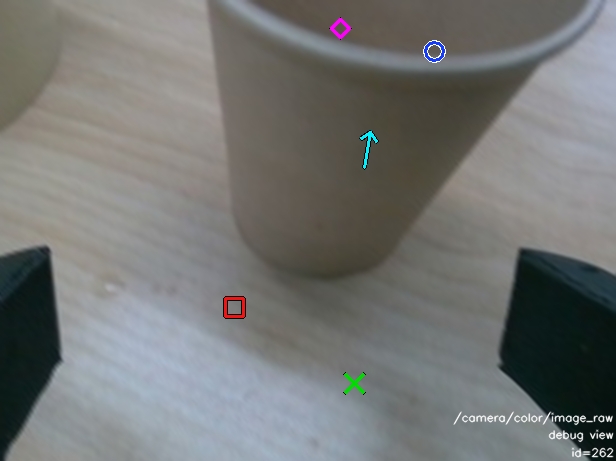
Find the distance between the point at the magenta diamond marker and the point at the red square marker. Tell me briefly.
About 85 mm apart.
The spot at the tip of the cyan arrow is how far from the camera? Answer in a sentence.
That's 90 mm.
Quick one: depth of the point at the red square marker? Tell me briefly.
Roughly 139 mm from the viewpoint.
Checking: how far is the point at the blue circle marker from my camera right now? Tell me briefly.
Somewhere near 140 mm.
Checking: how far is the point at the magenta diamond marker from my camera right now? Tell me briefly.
Maybe 147 mm.
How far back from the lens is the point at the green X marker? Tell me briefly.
Looks like 132 mm.
